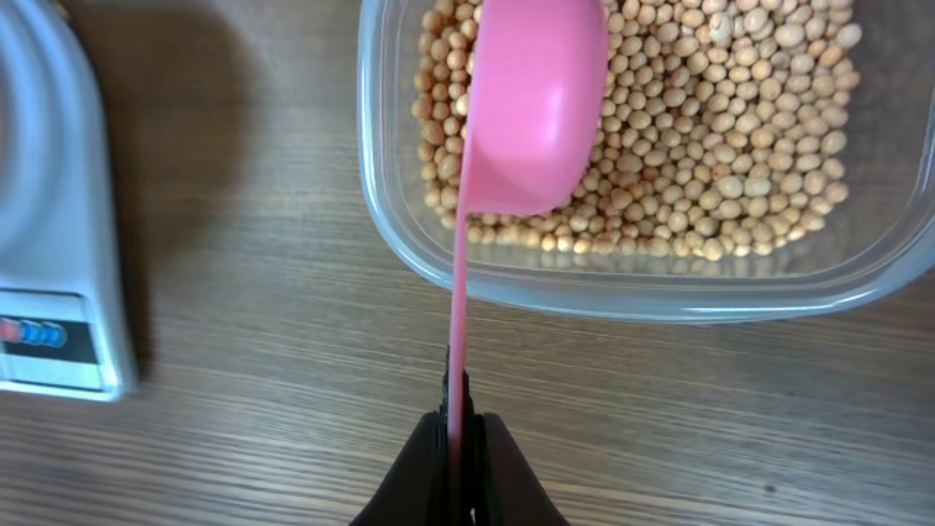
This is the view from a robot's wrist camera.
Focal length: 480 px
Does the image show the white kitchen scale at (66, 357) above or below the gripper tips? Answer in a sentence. In the image, the white kitchen scale at (66, 357) is above the gripper tips.
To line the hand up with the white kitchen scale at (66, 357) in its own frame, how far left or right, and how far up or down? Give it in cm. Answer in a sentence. To center the white kitchen scale at (66, 357) on the tool axis, the gripper moves 20.8 centimeters to the left and 7.6 centimeters down.
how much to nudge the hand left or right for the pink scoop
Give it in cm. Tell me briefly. For the pink scoop: 1.9 centimeters to the right.
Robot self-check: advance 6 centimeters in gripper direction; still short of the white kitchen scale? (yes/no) Yes
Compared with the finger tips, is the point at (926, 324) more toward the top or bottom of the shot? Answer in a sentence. The point at (926, 324) is nearer the top of the shot than the finger tips.
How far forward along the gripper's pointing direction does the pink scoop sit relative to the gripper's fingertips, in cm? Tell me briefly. 5.4 centimeters in the pointing direction.
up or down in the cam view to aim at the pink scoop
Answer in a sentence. Head up to aim at the pink scoop.
